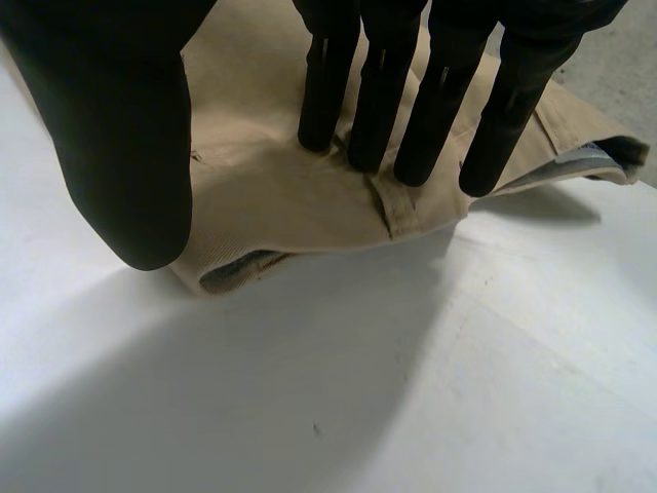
How far is the spot at <418, 241> beyond the spot at <163, 336> as seen from the camera? Roughly is fine. Answer in a sentence.
The offset in depth of the spot at <418, 241> relative to the spot at <163, 336> is 0.09 metres.
How far is the spot at <39, 140> beyond the spot at <336, 392> as seen from the camera? Roughly is fine. Answer in a sentence.
The offset in depth of the spot at <39, 140> relative to the spot at <336, 392> is 0.04 metres.
How far is the spot at <327, 96> beyond the spot at <291, 402> as seen from the camera? Roughly is fine. Answer in a sentence.
The offset in depth of the spot at <327, 96> relative to the spot at <291, 402> is 0.04 metres.
In this picture, how far from the camera is the spot at <86, 232>? Roughly is fine. Answer in a sentence.
The spot at <86, 232> lies at roughly 0.13 metres from the camera.
